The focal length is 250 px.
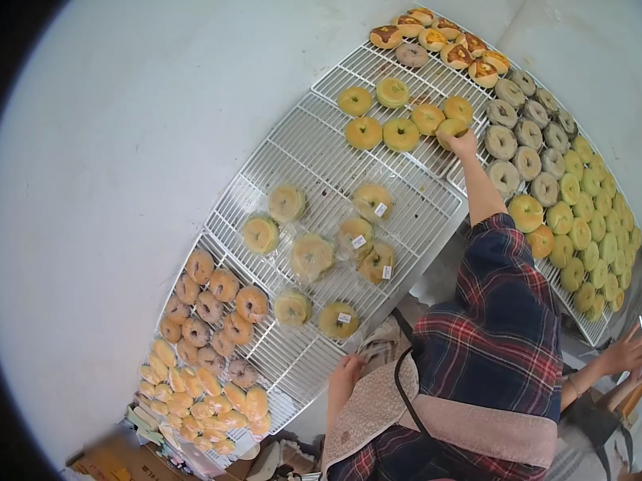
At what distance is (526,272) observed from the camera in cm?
20.4

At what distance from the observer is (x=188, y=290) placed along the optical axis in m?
0.683

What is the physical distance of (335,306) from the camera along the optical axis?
60.4 centimetres

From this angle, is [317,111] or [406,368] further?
[317,111]

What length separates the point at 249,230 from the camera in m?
0.643

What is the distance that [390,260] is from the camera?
22.78 inches

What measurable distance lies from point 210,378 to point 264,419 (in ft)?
0.738

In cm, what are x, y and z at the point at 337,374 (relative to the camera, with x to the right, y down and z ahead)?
(2.5, 27.0, 44.5)

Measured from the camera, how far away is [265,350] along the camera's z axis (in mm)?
680

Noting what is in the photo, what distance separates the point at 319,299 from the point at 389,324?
0.194m

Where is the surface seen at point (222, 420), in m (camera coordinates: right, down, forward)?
(-0.384, 0.628, 0.657)

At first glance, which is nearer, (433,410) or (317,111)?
(433,410)

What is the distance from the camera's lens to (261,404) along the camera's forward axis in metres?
0.653

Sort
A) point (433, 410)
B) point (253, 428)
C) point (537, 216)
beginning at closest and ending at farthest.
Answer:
point (433, 410) < point (537, 216) < point (253, 428)

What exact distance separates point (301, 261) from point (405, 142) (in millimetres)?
389

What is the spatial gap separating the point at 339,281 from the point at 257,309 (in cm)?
23.3

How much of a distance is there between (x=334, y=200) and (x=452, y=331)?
0.477 m

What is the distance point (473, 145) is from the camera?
1.461ft

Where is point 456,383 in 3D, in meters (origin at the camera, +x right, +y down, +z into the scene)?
(0.131, 0.146, 0.191)

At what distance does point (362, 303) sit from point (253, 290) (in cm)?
29.1

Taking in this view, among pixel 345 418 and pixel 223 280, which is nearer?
pixel 345 418

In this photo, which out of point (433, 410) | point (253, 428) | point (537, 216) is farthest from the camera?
point (253, 428)

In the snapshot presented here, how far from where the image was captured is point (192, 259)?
0.681 m
